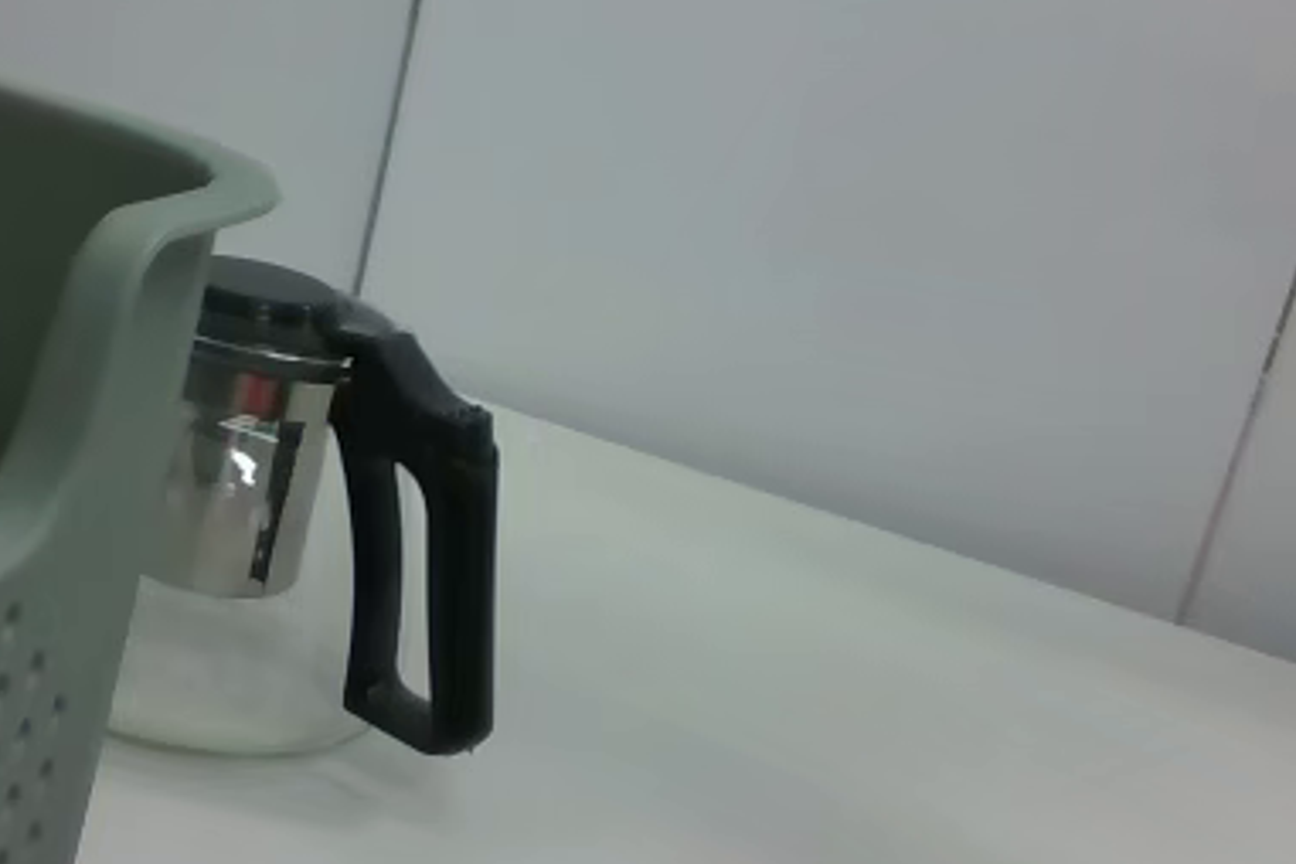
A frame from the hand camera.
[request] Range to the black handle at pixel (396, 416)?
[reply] 20.7 in
